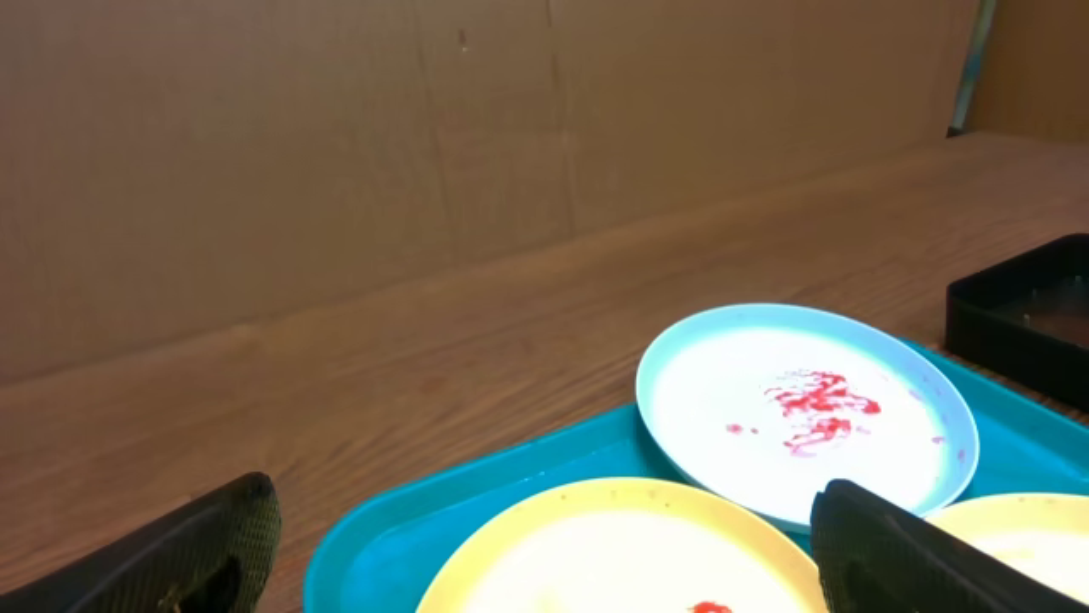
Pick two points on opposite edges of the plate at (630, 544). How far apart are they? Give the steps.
True span ≈ 15.8 cm
Edges: (461, 545), (795, 545)
Span in the image = 795 - 461 = 334 px
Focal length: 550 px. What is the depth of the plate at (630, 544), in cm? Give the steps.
Distance from the camera = focal length × true span / span in the image = 550 × 15.8 / 334 = 26.0 cm
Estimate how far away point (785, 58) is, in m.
0.712
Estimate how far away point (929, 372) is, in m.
0.339
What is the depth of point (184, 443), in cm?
41.0
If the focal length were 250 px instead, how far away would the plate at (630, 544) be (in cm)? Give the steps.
Distance from the camera = focal length × true span / span in the image = 250 × 15.8 / 334 = 11.8 cm
